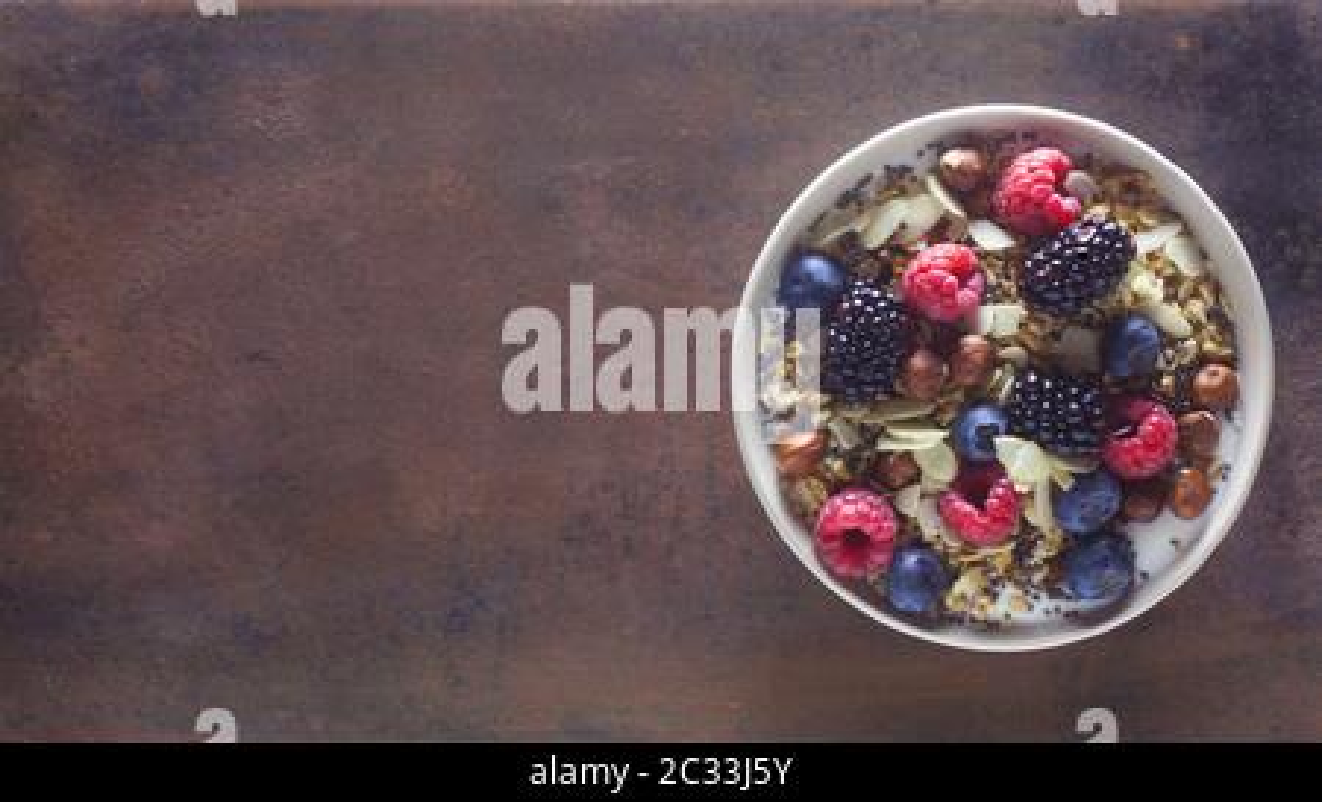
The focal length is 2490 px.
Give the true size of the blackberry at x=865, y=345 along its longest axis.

1.1 inches

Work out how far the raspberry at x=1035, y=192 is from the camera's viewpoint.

23.0 inches

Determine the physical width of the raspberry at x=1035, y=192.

0.8 inches

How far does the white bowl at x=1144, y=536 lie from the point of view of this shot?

23.8 inches

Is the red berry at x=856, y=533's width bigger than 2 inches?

no

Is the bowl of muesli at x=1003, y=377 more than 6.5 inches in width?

no

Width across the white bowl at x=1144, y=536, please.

5.1 inches

